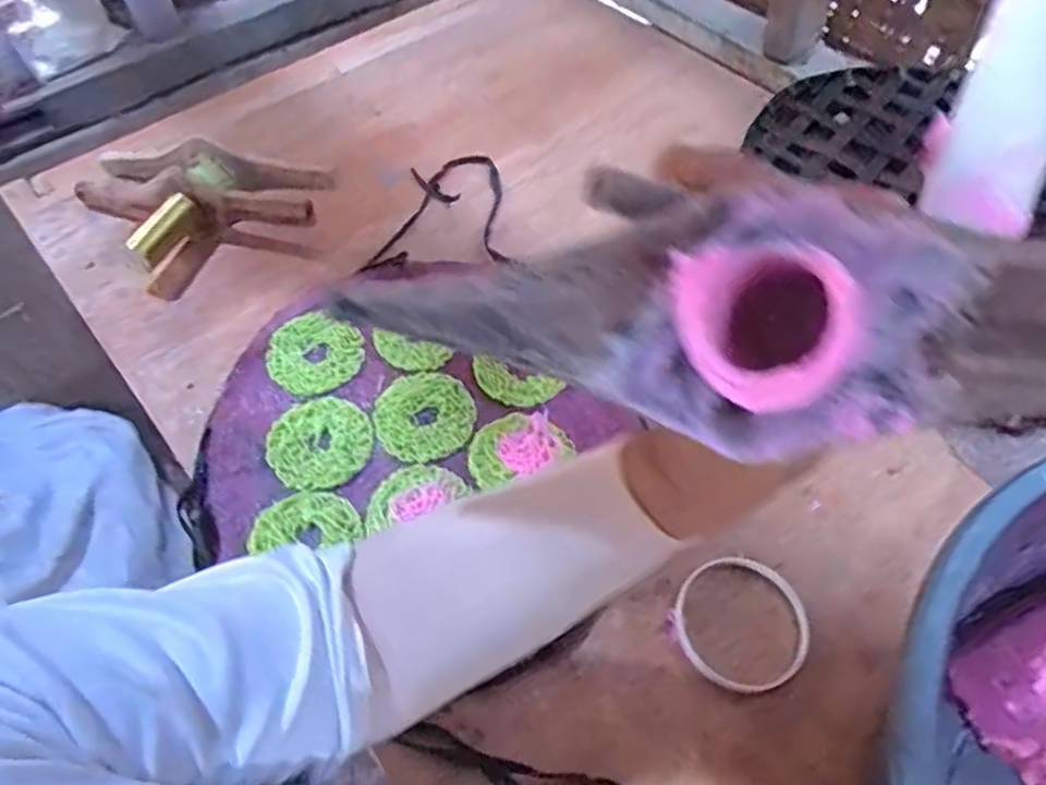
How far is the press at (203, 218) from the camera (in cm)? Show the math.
Endpoints: (126, 246), (335, 180)
Actual size: about 21.2 cm
Apparent size = sqrt((335 - 126)^2 + (246 - 180)^2) = 219 px
Focal length: about 720 px
Depth = focal length * actual size / apparent size = 720 * 21.2 / 219 = 69.7 cm
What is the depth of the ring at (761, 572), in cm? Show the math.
Endpoints: (671, 625), (809, 625)
Actual size: about 9.6 cm
Apparent size = 809 - 671 = 138 px
Depth = focal length * actual size / apparent size = 720 * 9.6 / 138 = 50.1 cm
